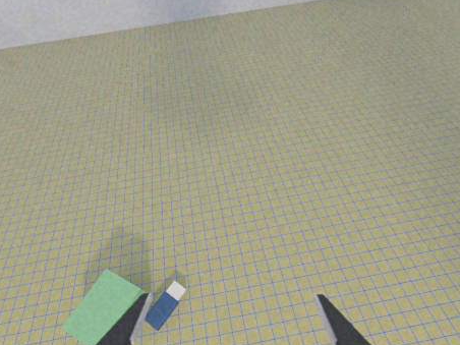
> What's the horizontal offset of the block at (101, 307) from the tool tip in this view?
left by 12.3 cm
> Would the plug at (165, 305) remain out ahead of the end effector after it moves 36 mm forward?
yes
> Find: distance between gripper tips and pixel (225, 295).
14.3 cm
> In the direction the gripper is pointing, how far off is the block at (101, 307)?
7.0 cm
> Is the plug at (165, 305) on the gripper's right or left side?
left
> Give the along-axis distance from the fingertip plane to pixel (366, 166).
24.2 cm
